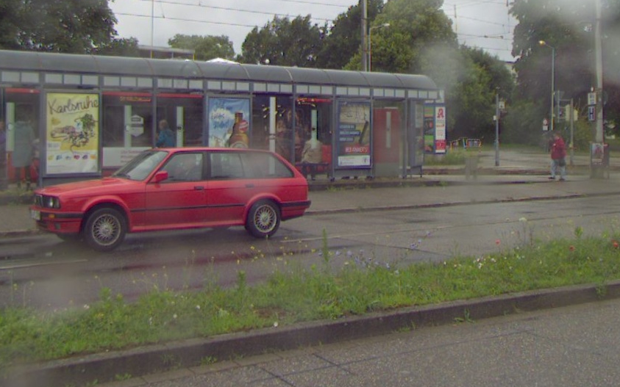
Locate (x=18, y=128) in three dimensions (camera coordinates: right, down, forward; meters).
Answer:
(-6.42, -1.38, 15.61)

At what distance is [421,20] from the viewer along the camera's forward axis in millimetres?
71779

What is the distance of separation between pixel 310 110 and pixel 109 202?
1012cm

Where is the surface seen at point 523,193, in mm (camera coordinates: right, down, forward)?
(5576, -37, 19322)

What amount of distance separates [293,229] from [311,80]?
838 centimetres

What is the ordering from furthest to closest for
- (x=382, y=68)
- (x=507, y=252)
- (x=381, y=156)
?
(x=382, y=68), (x=381, y=156), (x=507, y=252)

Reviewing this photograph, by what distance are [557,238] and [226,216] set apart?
490 cm

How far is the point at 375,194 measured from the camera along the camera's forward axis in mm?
17229

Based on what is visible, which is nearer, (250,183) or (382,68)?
(250,183)

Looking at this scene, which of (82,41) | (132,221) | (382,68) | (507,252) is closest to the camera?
(507,252)

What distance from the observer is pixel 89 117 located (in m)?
16.0

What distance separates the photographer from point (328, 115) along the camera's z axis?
1994 centimetres

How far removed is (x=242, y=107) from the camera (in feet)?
59.8

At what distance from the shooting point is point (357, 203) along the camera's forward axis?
1621 cm

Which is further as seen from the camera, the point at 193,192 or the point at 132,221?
the point at 193,192

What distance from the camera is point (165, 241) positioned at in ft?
34.4

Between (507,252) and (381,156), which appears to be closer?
(507,252)

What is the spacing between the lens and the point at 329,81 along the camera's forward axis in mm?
19744

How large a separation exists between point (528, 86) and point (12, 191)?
64122 millimetres

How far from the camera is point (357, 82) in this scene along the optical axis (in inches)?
796

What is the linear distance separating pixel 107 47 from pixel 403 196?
37708 millimetres

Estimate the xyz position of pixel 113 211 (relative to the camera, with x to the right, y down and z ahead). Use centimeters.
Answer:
(-276, 24, 1009)

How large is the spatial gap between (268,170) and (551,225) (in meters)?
4.64
